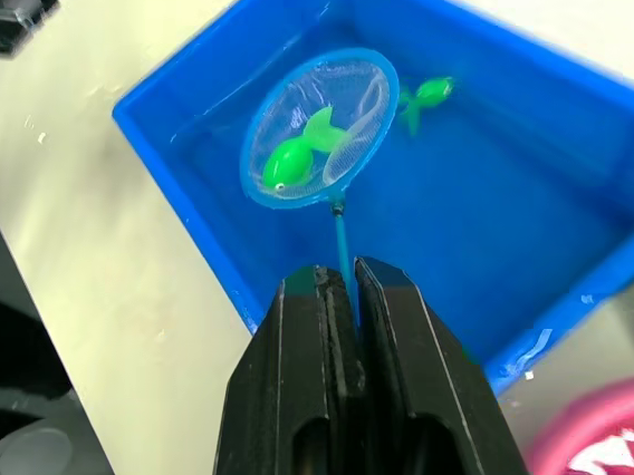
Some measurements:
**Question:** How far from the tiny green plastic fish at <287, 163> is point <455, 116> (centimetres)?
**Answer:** 12.7 centimetres

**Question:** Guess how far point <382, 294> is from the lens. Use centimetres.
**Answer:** 7.2 centimetres

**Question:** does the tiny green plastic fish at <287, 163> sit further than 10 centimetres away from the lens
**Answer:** yep

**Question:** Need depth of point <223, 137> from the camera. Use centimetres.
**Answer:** 32.8 centimetres

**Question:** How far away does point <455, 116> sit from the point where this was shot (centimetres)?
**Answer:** 26.3 centimetres

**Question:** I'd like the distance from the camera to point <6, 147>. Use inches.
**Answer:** 18.7 inches

